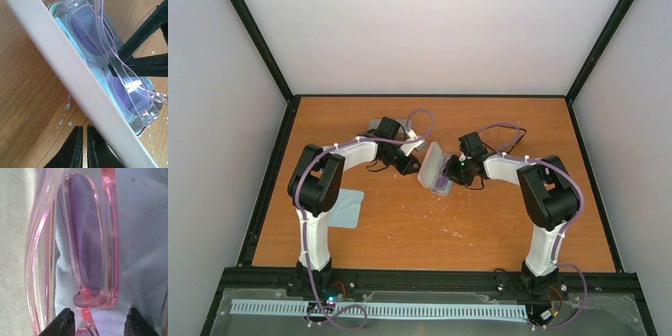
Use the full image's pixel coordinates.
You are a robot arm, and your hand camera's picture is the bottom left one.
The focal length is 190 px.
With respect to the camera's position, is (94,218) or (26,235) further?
(26,235)

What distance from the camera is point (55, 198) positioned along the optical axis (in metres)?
0.094

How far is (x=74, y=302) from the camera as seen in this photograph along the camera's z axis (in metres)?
0.105

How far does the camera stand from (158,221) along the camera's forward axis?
7.5cm

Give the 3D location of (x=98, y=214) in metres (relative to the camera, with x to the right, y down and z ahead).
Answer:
(0.007, -0.017, 0.086)

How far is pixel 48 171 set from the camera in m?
0.092

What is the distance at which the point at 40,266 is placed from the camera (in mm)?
110

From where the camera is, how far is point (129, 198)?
0.078 m

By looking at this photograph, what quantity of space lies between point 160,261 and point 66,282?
52 mm

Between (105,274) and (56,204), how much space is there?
0.042 metres

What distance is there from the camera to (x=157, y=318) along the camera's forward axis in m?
0.087

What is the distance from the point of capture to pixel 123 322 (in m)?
0.096

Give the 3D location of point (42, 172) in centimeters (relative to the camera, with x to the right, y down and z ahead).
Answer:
(-2.0, -3.9, 9.4)

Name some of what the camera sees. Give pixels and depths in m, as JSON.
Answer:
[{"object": "light-blue cloth", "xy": [150, 224], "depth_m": 0.077}]

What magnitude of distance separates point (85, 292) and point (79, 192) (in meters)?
0.051

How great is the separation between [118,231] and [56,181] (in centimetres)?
3.8

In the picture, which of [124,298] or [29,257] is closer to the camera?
[124,298]
